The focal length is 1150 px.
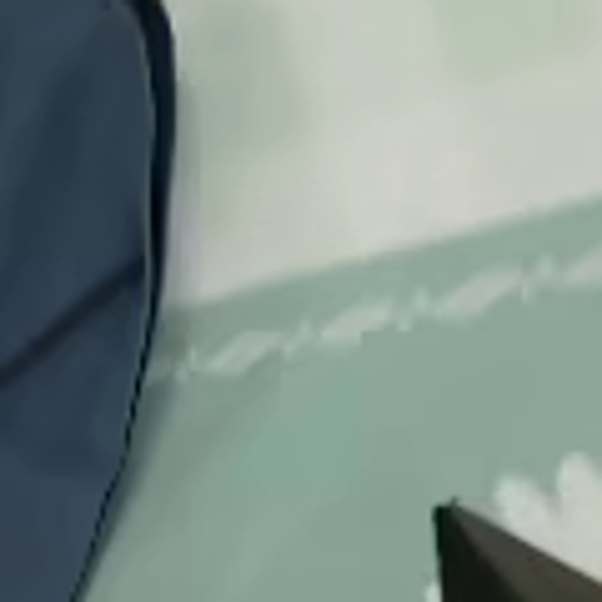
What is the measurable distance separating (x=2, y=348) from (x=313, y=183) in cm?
11.6

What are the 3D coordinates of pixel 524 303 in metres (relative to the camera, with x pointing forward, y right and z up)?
(0.341, 0.065, -0.001)

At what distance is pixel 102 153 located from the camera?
0.35 metres

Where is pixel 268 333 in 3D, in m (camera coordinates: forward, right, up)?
(0.355, -0.010, -0.010)

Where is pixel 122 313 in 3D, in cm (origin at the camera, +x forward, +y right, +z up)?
(36.1, -5.6, -0.4)

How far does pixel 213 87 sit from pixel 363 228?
6.1 cm

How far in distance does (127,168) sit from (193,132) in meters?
0.02

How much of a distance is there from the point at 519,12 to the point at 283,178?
0.08m

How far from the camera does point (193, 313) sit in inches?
14.10

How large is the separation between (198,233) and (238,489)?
0.08 meters

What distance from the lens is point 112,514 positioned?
1.238 ft

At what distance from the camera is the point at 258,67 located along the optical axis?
34.0 cm

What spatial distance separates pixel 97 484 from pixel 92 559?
0.093 ft

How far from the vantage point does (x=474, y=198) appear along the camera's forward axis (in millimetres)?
338

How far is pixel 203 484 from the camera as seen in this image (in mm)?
370

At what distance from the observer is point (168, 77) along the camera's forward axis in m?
0.34

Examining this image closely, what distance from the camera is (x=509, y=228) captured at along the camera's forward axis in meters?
0.34

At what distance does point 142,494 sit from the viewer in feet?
1.23
